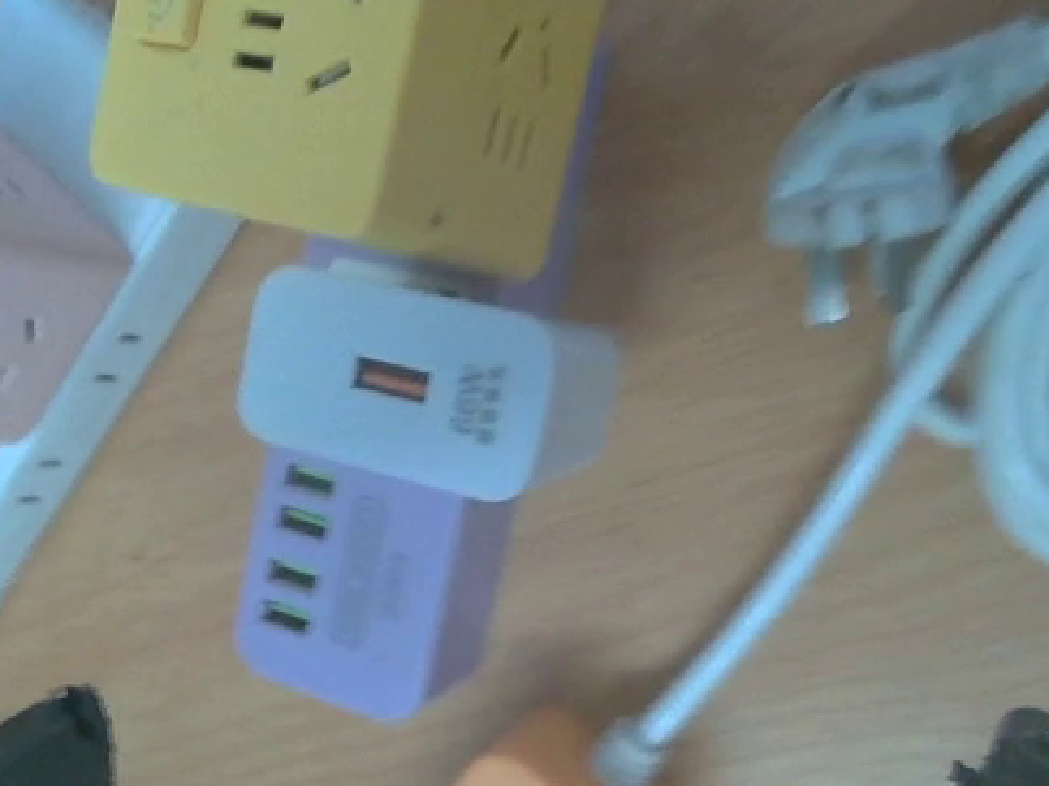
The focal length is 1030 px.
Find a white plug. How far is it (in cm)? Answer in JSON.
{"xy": [472, 399], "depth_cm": 15.2}
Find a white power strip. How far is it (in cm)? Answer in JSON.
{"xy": [32, 68], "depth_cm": 24.7}
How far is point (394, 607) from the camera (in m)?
0.215
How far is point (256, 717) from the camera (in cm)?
26.4
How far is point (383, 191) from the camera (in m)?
0.145
